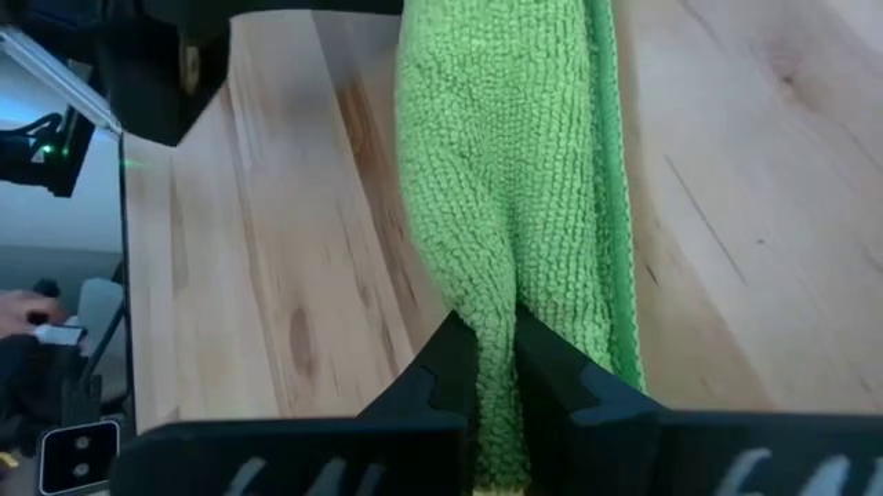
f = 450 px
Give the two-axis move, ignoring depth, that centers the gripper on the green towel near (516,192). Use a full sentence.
Lining up the fingers on the green towel means moving them 0.7 centimetres right and 3.0 centimetres up.
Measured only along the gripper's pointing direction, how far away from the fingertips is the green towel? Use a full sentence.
Projected onto the approach axis, the distance from the fingertips to the green towel comes to 1.3 centimetres.
